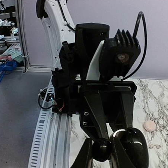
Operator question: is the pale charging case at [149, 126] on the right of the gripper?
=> yep
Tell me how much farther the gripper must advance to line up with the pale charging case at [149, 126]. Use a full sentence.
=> Along the tool axis, the pale charging case at [149, 126] sits beyond the tool tip by 10.2 in.
